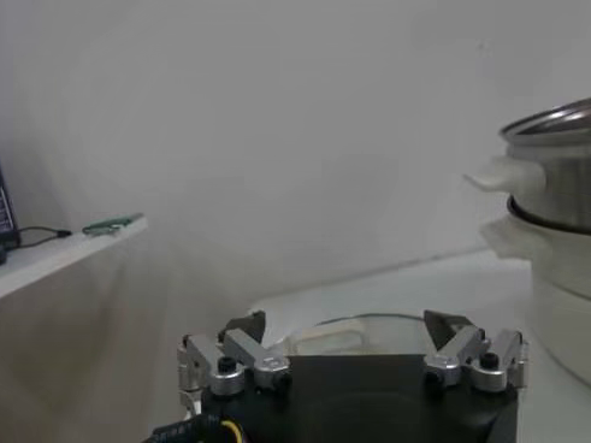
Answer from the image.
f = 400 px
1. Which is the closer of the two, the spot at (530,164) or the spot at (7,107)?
spot at (530,164)
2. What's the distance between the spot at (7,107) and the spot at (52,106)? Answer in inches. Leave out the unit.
3.5
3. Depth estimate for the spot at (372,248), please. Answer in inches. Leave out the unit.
27.4
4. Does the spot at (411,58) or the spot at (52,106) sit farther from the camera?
spot at (52,106)
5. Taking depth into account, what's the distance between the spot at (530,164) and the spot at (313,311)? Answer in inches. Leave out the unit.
16.1
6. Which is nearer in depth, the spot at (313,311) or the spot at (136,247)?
spot at (313,311)
